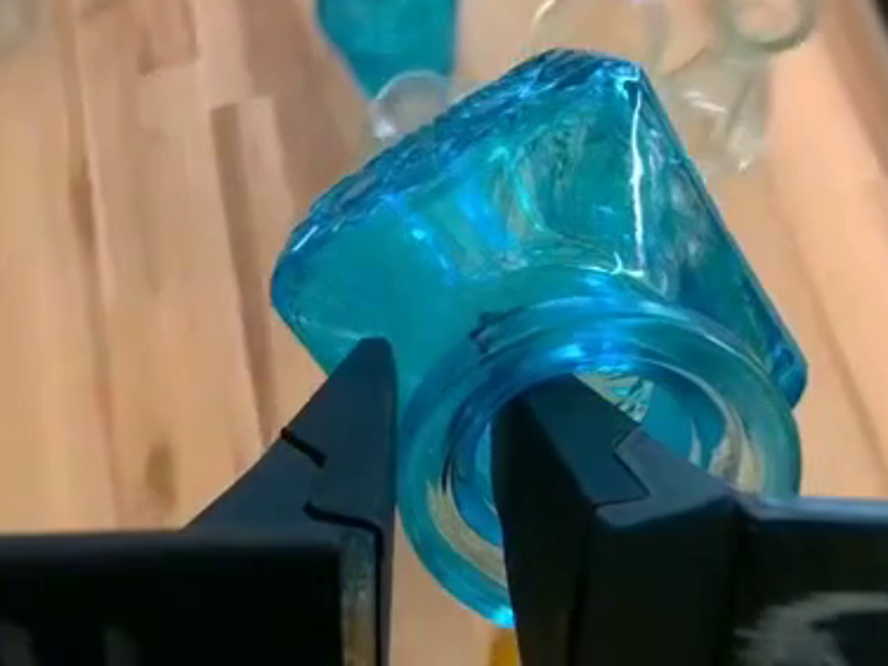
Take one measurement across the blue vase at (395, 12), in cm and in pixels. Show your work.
Actual size ≈ 6.6 cm
Edges: (317, 12), (456, 12)
Apparent size = 456 − 317 = 139 px
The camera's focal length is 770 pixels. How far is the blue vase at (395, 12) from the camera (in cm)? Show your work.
Depth = focal length × actual size ÷ apparent size = 770 × 6.6 ÷ 139 = 36.6 cm
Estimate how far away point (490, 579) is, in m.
0.099
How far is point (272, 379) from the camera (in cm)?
45.6
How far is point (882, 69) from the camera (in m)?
0.433
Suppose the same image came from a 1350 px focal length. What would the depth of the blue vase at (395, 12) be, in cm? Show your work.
Depth = focal length × actual size ÷ apparent size = 1350 × 6.6 ÷ 139 = 64.1 cm
